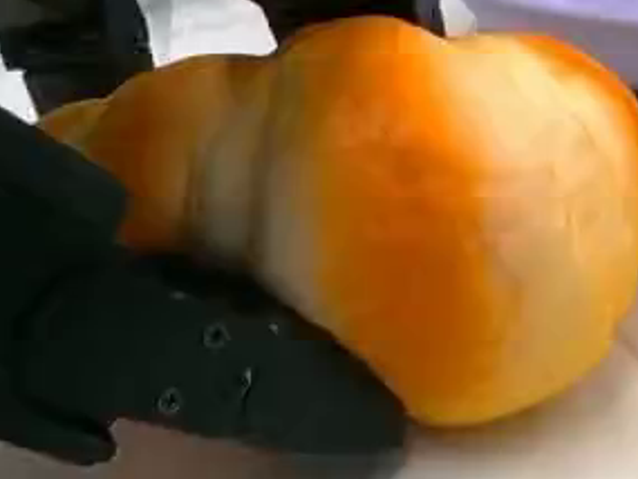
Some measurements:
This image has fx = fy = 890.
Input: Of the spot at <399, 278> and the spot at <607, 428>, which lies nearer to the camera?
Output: spot at <399, 278>
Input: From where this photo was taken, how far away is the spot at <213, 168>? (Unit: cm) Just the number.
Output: 11.5
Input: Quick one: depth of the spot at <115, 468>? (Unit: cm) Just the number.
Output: 14.0
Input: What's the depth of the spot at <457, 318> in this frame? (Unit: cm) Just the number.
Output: 10.9
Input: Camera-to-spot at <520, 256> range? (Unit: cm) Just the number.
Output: 10.8
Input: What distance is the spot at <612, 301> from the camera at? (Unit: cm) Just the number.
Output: 12.1
